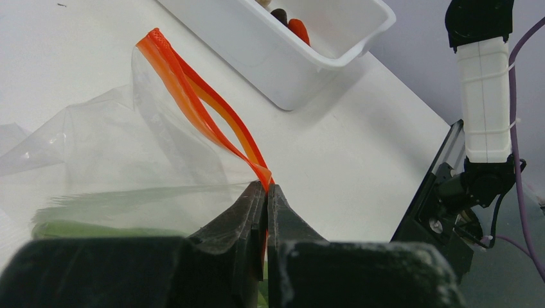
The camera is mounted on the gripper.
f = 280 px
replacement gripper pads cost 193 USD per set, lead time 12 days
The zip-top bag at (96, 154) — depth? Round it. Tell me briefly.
34 centimeters.
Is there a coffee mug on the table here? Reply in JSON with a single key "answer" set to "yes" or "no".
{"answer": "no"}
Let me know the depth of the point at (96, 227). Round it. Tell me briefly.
Somewhere near 30 centimeters.
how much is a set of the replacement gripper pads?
193 USD
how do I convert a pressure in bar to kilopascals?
Multiply the value in bar by 100 to get kilopascals.
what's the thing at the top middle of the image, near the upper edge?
a white plastic bin
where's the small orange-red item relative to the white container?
inside the white container
